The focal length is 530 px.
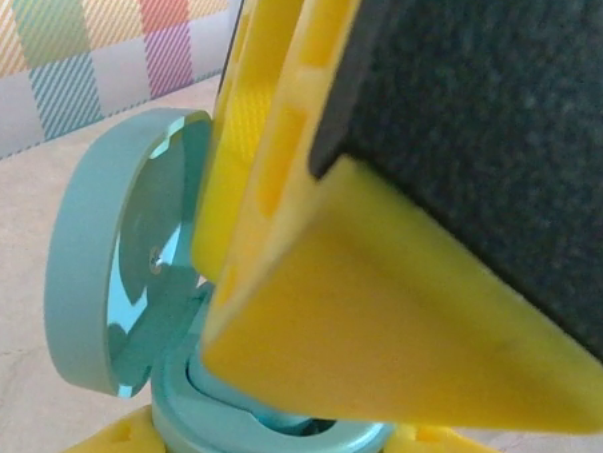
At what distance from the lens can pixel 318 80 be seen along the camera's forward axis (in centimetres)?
4.4

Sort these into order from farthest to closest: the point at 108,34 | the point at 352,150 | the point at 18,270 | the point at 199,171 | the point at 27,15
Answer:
the point at 108,34
the point at 27,15
the point at 18,270
the point at 199,171
the point at 352,150

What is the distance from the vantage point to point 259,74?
0.251 feet

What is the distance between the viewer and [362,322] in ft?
0.131

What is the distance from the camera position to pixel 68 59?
627 mm

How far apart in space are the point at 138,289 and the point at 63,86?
629 mm

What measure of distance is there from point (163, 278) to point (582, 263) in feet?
0.270

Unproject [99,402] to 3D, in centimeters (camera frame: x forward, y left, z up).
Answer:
(34.3, 13.7, -12.0)

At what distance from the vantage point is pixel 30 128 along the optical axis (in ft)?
2.016

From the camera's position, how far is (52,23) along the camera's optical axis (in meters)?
0.592

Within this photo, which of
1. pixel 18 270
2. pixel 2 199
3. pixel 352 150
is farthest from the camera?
pixel 2 199

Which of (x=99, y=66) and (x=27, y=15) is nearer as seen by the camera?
(x=27, y=15)

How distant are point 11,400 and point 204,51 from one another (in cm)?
62.2

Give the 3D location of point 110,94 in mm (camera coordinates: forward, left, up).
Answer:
(695, 257, 177)

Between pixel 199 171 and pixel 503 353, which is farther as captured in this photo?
pixel 199 171

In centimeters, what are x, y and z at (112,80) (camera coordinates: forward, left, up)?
(69.2, 25.2, 19.4)

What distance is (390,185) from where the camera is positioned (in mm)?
32

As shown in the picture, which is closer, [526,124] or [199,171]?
[526,124]

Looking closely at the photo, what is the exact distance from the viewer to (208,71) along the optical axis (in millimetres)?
846

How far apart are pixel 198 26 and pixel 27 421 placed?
63.1cm

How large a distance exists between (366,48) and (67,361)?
5.5 cm

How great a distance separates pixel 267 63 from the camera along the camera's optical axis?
7.6 centimetres
